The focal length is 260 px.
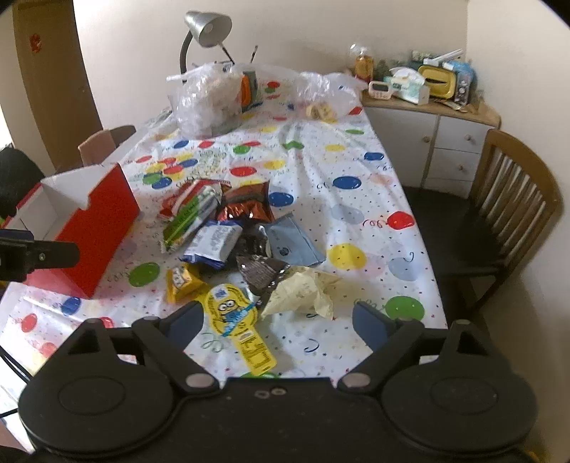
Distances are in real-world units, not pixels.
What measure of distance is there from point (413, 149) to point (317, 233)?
718mm

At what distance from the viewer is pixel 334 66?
36.29 inches

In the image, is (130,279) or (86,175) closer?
(130,279)

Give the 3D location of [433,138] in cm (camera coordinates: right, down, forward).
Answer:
(56.1, -37.9, 79.6)

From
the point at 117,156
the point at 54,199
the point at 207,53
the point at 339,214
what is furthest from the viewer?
the point at 207,53

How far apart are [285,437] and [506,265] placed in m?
0.99

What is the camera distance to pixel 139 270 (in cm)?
34.9

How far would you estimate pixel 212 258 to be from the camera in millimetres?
300

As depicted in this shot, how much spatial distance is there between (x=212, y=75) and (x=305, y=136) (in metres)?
0.30

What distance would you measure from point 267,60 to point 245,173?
2.499ft

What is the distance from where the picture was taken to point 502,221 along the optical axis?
71.8 centimetres

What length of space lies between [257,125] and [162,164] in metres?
0.28

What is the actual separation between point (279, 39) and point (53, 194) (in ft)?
3.24

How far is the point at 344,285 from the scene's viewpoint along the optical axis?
1.013ft

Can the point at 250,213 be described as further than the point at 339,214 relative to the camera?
No

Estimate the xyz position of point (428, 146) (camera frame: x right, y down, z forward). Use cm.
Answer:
(55.0, -35.1, 82.6)

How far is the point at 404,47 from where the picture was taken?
81.4 centimetres

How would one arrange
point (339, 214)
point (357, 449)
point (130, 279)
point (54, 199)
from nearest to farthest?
point (357, 449) < point (130, 279) < point (339, 214) < point (54, 199)

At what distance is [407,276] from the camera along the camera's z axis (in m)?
0.31

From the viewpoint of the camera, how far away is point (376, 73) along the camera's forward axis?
2.608 feet

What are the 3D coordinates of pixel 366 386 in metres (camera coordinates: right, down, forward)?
(0.021, 0.034, 0.054)

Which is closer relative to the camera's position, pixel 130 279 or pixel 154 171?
pixel 130 279

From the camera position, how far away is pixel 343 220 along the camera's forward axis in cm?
38.7
